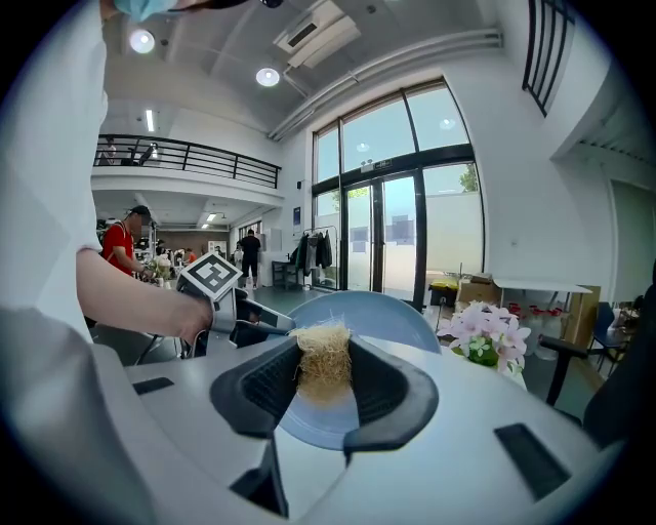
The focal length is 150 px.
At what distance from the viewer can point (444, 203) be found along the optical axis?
198.2 cm

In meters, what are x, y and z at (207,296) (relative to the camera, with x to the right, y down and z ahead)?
(-0.147, 0.048, 0.164)

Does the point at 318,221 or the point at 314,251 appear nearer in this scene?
the point at 314,251

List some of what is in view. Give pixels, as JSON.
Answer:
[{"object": "sponge", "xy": [325, 362]}, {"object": "plate", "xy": [359, 321]}]

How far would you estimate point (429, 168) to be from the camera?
2.071 metres

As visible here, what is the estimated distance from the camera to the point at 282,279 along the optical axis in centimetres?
416.2

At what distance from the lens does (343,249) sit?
3.272 metres

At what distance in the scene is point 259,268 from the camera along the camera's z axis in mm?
4331

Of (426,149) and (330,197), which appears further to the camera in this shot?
(330,197)

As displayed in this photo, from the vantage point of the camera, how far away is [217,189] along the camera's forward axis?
10.026ft

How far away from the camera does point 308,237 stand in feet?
11.063

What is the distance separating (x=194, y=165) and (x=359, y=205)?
3888 mm

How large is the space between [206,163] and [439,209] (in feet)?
16.272

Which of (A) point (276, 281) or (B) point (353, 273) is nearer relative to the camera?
(B) point (353, 273)

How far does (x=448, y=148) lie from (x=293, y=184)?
3.556 metres

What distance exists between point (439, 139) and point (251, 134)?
15.276 feet

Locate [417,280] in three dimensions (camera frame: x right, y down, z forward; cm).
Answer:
(152.1, 35.1, 230.1)

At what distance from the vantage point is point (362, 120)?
2762 mm
